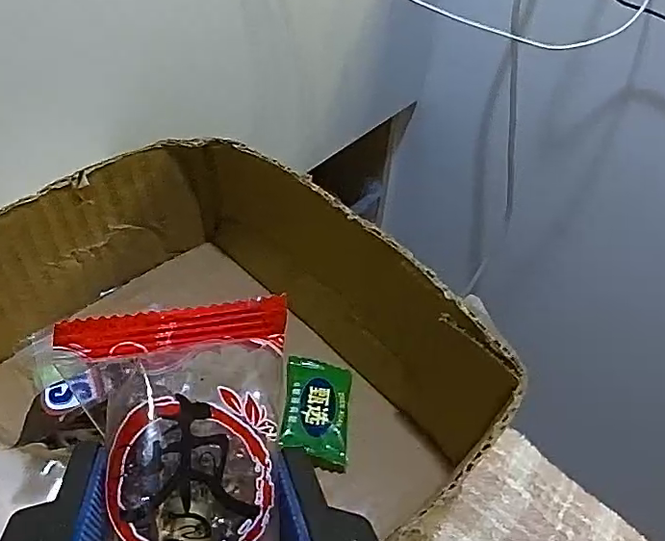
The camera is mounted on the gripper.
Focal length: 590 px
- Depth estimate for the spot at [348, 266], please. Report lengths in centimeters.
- From where the picture was taken, the spot at [348, 266] is about 21.5 centimeters away.
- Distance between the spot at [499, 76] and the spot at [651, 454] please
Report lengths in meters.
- Going straight from the spot at [499, 76] to the spot at [651, 454] covers 0.485 meters.
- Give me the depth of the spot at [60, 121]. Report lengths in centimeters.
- The distance from the camera to the spot at [60, 121] is 29.7 centimeters.
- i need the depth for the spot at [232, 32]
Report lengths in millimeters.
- Relative to the camera, the spot at [232, 32] sits at a depth of 374 millimeters.
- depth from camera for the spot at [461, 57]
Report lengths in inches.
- From where the picture was taken, the spot at [461, 57] is about 23.4 inches away.
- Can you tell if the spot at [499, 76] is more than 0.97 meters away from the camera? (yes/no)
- no
